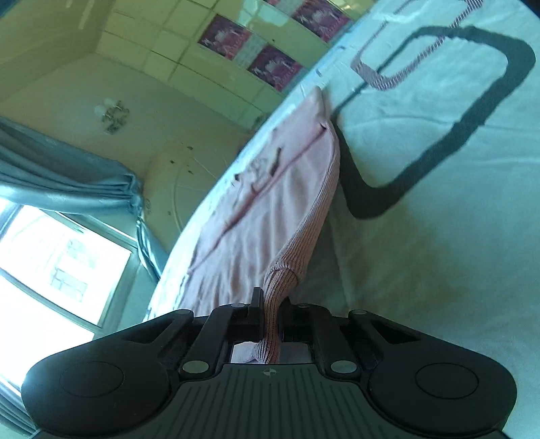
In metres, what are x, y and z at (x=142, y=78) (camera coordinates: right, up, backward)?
(-1.430, 1.734, -2.173)

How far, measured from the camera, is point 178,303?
0.630 m

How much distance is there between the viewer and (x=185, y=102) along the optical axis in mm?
2393

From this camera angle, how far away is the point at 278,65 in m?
2.221

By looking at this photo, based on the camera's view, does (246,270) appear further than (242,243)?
No

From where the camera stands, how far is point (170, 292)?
780 mm

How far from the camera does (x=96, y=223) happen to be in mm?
1284

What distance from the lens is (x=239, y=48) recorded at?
209.1 cm

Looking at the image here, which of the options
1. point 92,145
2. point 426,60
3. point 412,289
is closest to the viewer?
point 412,289

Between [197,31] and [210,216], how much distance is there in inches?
94.01

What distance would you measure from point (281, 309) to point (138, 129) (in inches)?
87.40

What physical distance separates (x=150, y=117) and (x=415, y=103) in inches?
92.25

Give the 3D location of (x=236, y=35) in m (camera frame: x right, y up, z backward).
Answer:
(-0.344, 2.024, -1.976)

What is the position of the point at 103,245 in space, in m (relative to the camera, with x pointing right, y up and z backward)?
(-1.031, -0.073, -1.313)

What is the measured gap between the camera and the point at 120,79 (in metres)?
1.943

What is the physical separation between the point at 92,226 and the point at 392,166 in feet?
5.254

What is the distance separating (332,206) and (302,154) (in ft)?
0.538

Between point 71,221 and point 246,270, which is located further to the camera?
point 71,221

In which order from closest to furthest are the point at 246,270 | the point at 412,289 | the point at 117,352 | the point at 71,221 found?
1. the point at 117,352
2. the point at 412,289
3. the point at 246,270
4. the point at 71,221

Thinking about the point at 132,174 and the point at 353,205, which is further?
the point at 132,174

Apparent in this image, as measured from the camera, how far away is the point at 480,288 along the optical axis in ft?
0.320

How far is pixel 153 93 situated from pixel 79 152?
1.339 meters

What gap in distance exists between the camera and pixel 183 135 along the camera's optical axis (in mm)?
2019
